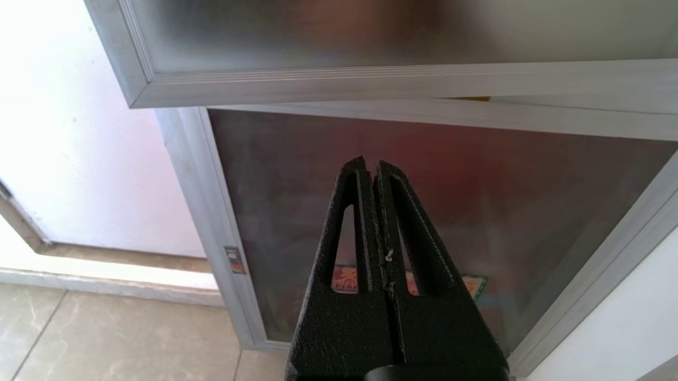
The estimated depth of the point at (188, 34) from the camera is 32.2 centimetres.
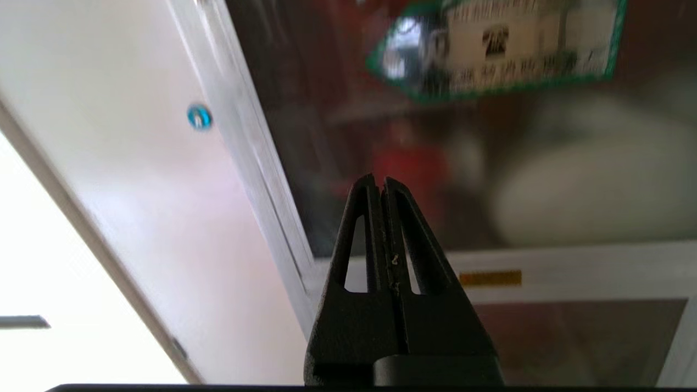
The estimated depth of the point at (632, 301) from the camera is 52.2 centimetres.
